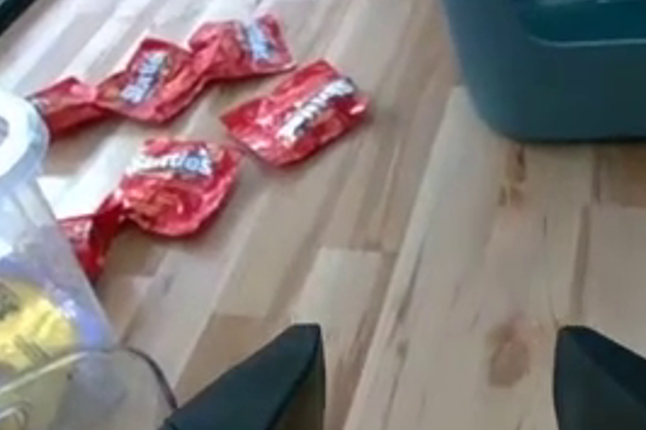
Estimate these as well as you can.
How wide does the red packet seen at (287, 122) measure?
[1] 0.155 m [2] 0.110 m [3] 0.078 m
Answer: 3
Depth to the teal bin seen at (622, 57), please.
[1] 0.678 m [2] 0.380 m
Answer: 2
